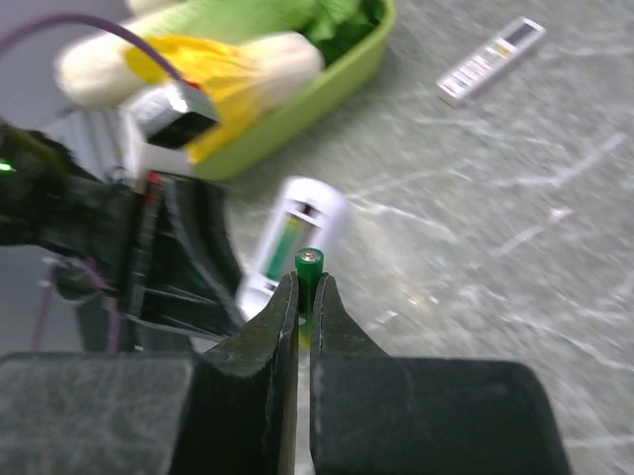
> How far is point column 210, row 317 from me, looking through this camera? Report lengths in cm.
25.6
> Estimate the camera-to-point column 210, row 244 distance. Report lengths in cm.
28.2
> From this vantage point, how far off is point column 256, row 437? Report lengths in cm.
5.7
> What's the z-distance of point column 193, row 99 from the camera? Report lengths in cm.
24.9
